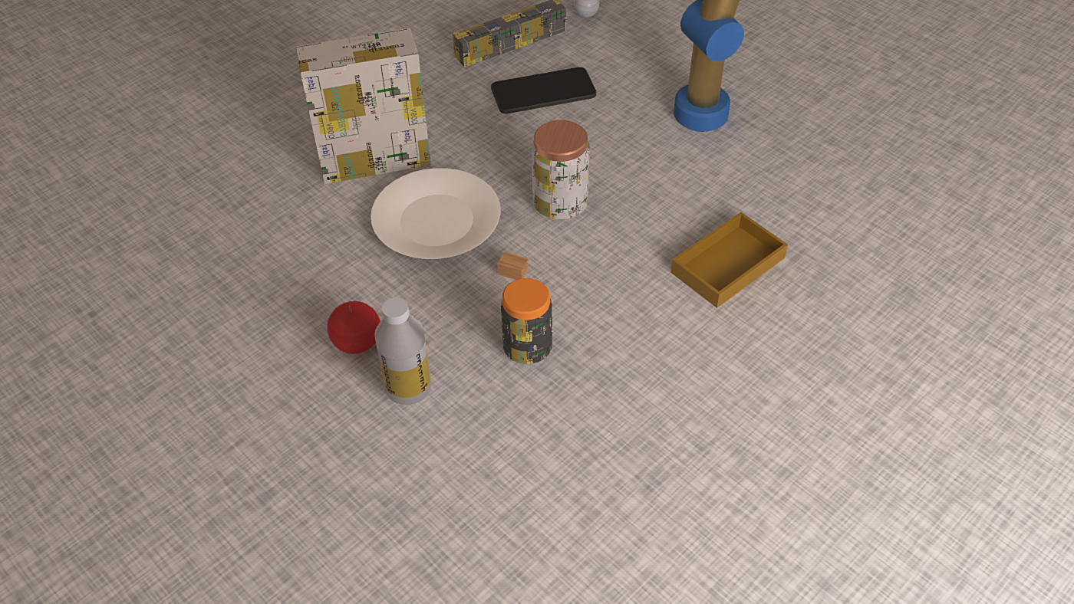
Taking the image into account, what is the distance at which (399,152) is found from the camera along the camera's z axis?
62.48 inches

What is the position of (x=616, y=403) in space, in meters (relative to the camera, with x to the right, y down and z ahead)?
(0.098, 0.125, 1.333)

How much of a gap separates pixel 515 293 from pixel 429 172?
0.349 m

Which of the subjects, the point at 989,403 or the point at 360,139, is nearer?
the point at 989,403

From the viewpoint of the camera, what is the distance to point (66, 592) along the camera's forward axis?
46.34 inches

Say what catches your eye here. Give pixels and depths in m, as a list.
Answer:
- plate (435, 213): 1.549 m
- jar (560, 169): 1.464 m

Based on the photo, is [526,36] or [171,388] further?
[526,36]

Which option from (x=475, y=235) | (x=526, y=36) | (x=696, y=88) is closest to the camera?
(x=475, y=235)

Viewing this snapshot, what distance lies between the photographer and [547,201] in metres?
1.515

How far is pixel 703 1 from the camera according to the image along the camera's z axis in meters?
1.542

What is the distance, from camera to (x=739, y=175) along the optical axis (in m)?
1.600

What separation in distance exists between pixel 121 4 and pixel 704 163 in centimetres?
106.9

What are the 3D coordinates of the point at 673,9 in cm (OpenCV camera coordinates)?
(23.7, -50.6, 187.6)

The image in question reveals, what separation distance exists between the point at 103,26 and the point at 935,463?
59.09 inches

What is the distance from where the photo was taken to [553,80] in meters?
1.737

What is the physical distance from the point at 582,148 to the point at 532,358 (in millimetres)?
302

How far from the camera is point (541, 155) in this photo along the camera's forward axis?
146.5cm

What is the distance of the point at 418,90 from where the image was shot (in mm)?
1514
